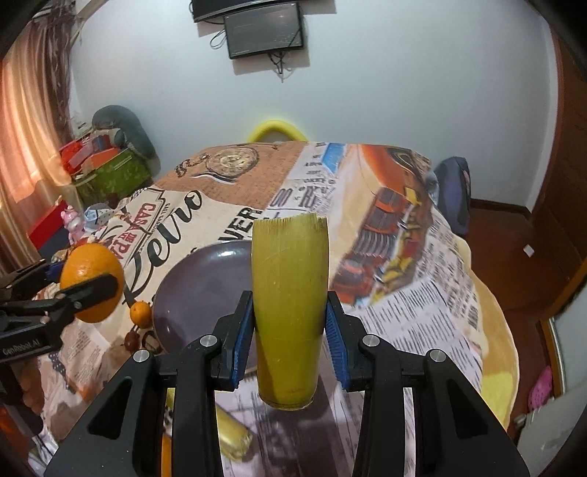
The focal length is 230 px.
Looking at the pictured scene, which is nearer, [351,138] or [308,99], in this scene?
[308,99]

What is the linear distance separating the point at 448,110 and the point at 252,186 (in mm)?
1264

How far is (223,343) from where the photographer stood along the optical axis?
77mm

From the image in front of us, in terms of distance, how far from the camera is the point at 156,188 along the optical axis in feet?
1.59

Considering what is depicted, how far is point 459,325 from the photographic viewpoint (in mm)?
197

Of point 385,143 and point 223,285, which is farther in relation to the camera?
point 385,143

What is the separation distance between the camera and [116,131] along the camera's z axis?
3.474 feet

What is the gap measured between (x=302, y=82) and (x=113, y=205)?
116.0cm

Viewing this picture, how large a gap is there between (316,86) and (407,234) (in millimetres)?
1054

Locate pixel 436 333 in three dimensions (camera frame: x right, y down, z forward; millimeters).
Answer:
(166, 100, 199)

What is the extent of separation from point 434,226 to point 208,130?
1345mm

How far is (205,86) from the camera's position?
103.7cm

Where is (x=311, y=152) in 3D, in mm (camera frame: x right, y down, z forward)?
(60, -224, 526)

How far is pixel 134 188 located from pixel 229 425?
164.3 cm

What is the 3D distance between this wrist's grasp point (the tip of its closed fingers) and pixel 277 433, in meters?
0.14

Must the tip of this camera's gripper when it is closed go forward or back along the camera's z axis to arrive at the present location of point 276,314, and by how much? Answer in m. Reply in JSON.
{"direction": "back", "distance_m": 0.034}

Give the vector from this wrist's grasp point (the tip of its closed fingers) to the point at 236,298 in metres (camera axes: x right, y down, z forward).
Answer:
(-0.062, 0.031, 0.138)

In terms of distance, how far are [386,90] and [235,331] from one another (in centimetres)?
131.7

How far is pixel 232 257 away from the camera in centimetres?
31.5

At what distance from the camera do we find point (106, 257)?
5.35 inches

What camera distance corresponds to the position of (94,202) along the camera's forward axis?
1123 millimetres

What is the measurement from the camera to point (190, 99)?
1.09 meters

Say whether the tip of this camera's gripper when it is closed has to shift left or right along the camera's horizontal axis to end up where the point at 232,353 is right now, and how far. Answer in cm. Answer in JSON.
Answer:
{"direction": "left", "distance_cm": 2.0}

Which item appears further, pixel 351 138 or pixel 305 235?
pixel 351 138

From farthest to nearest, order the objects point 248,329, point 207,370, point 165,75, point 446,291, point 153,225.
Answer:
1. point 165,75
2. point 153,225
3. point 446,291
4. point 248,329
5. point 207,370

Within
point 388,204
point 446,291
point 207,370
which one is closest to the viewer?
point 207,370

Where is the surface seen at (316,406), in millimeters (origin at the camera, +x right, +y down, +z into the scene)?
(27, 152, 171)
